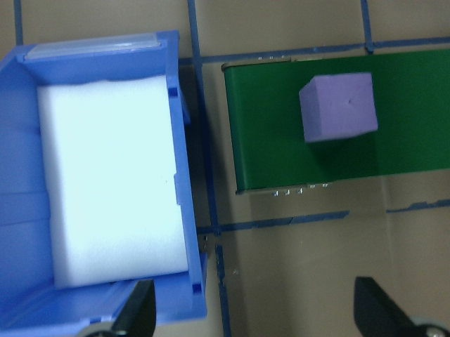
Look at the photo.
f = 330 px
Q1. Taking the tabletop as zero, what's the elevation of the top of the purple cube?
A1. It reaches 0.110 m.

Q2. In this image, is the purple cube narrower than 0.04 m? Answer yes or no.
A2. No

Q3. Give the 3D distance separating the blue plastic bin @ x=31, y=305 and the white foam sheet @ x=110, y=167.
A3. 0.172 m or so.

